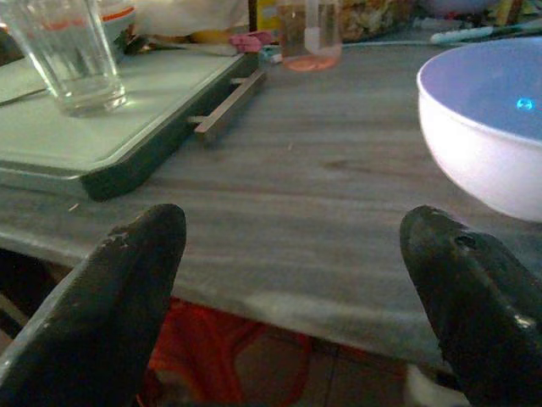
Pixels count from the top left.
What is the distance between the point at <141, 344> and the tray at <102, 126>, measured point to point? I need it in cm. A rough figure will do.
=> 26 cm.
Where along the depth axis is the tray at <102, 126>, counting from the camera? I need it in cm. A rough figure will do.
=> 28 cm.
Distance of the point at <466, 231> relative to the point at <207, 220>? I need it in cm. A rough figure will do.
=> 15 cm.
Report the depth value at the point at <466, 231>. I need it in cm. A rough figure will do.
=> 8 cm.
For this image, determine the depth of the point at <40, 138>. I need it in cm. A rough figure will do.
=> 28 cm.
What's the depth of the point at <207, 220> in this frame? I need it in cm. A rough figure will do.
=> 21 cm.
Is the point at <406, 42> more remote from the camera than the point at <440, 333>? Write 1 for yes and 0 for no.
=> 1
